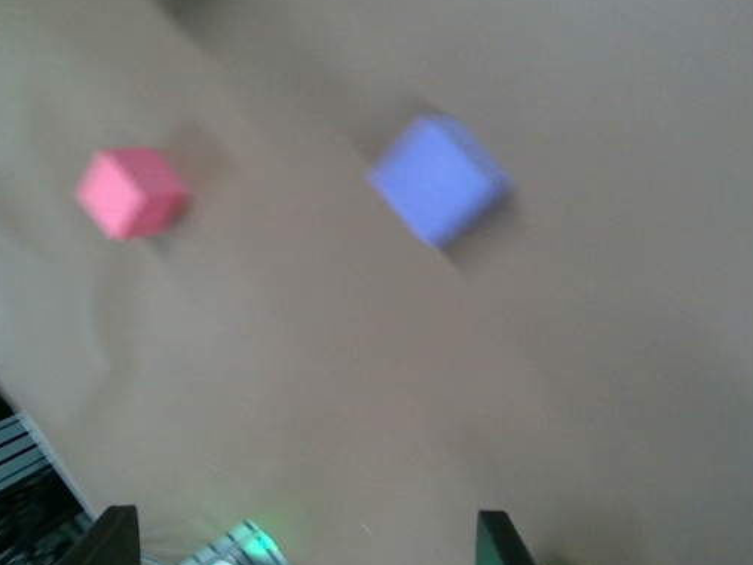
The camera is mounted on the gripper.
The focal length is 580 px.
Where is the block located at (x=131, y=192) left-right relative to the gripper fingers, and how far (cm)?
18.0 cm left.
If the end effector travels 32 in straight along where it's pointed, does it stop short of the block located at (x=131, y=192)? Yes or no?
No.
